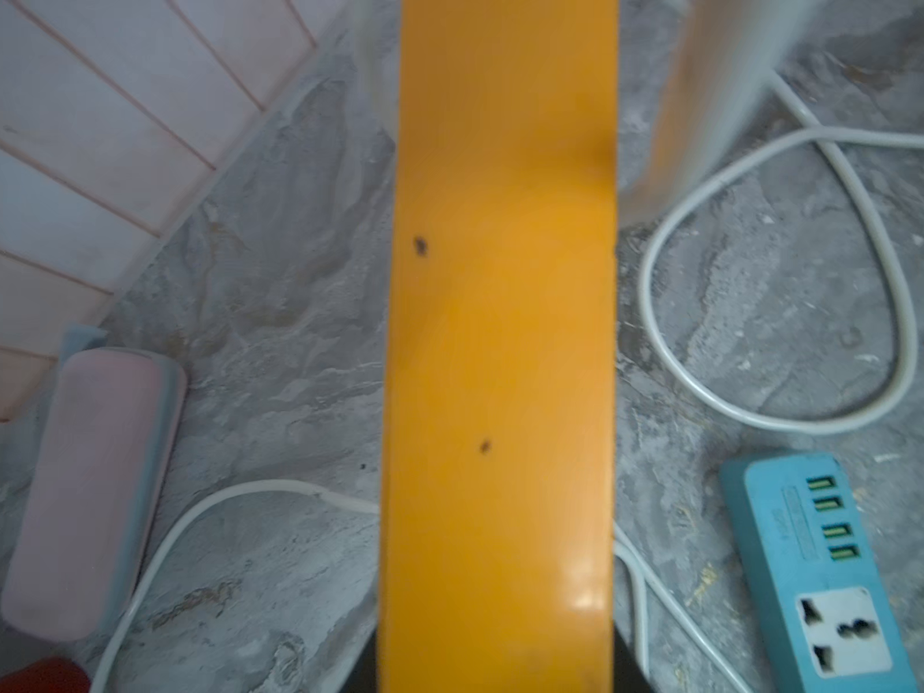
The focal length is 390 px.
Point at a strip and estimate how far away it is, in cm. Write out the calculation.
Location: (499, 360)
Edge pixels: (388, 345), (615, 347)
Size in the image = √((615 - 388)² + (347 - 345)²) = 227 px
Physical size ≈ 3.3 cm
Distance from the camera = focal length × physical size / size in the image = 390 × 3.3 / 227 = 5.7 cm
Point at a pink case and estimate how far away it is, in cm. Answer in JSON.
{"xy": [90, 491], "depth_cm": 24.3}
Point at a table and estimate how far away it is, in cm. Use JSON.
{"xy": [849, 312], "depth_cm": 23.9}
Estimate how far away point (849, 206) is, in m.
0.25
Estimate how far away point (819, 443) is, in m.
0.23
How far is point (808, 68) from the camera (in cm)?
27.3
